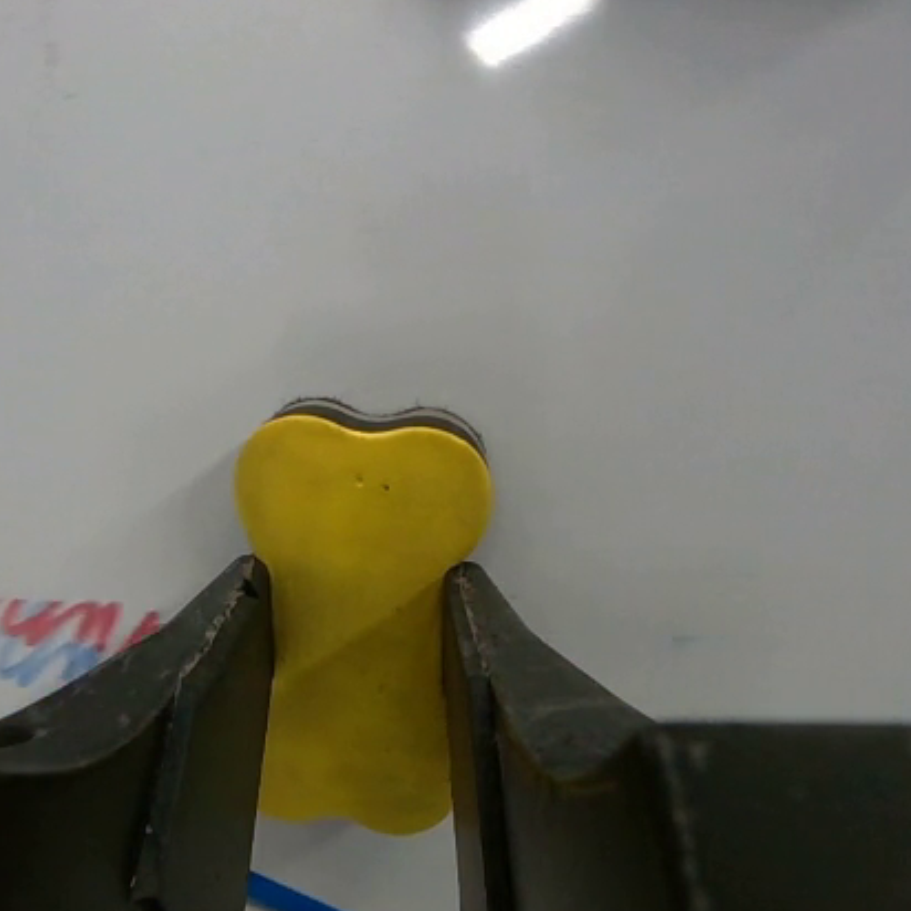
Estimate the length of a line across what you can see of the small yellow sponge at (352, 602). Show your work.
Physical span ≈ 6.8 cm
Edges: (333, 814), (370, 418)
Span in the image = √((370 − 333)² + (814 − 418)²) = 398 px
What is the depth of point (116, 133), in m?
0.140
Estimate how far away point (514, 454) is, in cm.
15.1
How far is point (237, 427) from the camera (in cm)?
15.2
